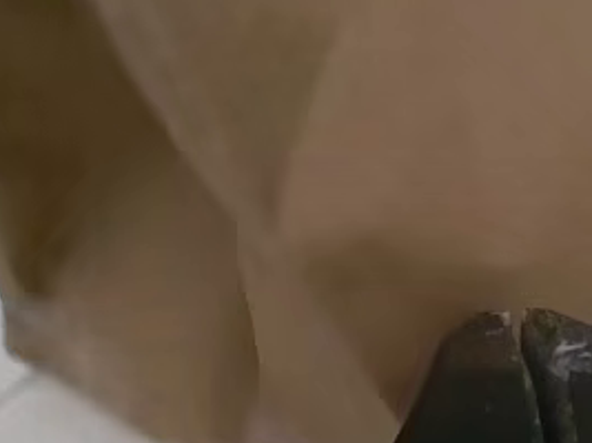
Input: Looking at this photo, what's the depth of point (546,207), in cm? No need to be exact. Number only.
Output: 10
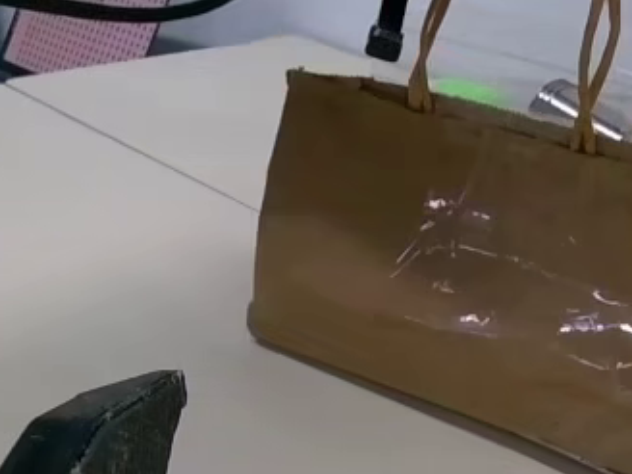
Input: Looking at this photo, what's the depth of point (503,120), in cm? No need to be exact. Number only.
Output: 33
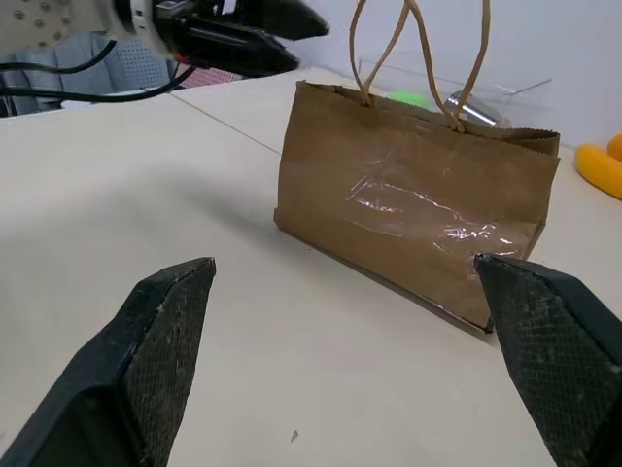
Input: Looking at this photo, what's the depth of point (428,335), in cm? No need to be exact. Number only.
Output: 27
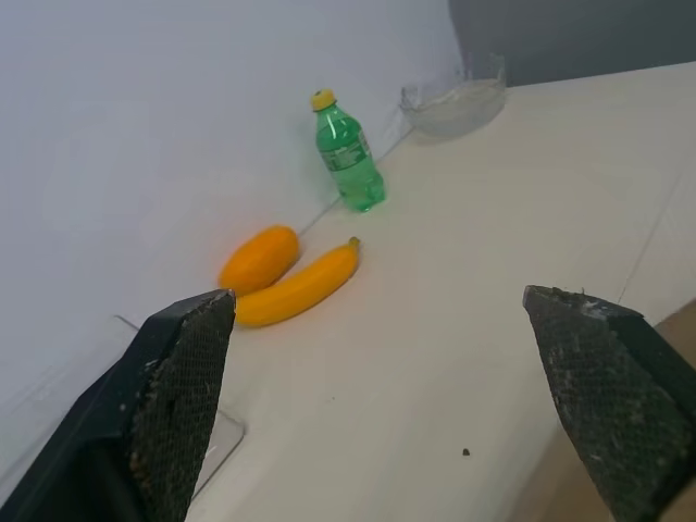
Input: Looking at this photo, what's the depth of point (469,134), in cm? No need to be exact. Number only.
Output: 64
